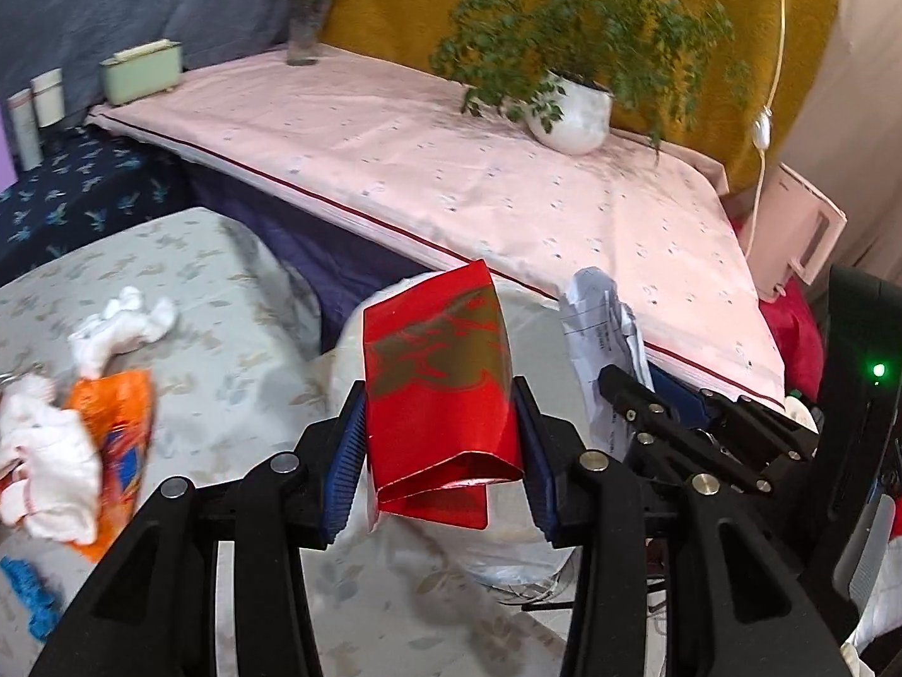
(1) Compute the depth of the red envelope in camera coordinates. Roughly is fine.
Solution: ~10 centimeters
(2) The red envelope width? Roughly is fine.
Solution: ~4 centimeters
